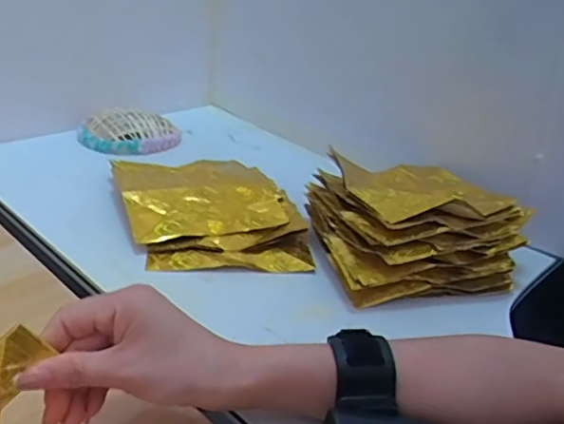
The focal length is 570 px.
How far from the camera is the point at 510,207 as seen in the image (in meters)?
0.524

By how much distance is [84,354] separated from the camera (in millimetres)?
310

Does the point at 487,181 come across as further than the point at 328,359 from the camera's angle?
Yes

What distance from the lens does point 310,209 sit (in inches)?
21.68

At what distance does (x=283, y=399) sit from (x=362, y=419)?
47 millimetres

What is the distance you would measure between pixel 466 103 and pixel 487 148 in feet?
0.344

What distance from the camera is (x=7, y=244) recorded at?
1.718ft

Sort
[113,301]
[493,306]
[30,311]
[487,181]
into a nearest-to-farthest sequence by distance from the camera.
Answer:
[113,301] → [30,311] → [493,306] → [487,181]

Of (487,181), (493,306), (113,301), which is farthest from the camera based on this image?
(487,181)

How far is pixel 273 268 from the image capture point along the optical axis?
0.510 metres

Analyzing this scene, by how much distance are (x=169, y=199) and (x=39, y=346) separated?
26.0 cm

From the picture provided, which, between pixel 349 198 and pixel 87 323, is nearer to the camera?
pixel 87 323

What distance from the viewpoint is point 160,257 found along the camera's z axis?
50.2cm

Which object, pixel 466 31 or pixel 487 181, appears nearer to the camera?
pixel 466 31

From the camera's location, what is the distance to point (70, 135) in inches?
28.46

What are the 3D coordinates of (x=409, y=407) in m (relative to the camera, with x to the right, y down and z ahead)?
(0.075, 0.114, 0.333)

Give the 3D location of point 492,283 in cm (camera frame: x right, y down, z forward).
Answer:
(18.3, 6.2, 49.5)

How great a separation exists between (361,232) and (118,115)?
388mm

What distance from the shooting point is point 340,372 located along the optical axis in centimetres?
33.1

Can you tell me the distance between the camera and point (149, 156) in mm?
711

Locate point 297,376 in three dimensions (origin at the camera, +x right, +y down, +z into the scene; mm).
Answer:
(9, 94, 325)

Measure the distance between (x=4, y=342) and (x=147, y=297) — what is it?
0.077m

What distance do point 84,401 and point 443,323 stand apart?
11.67 inches
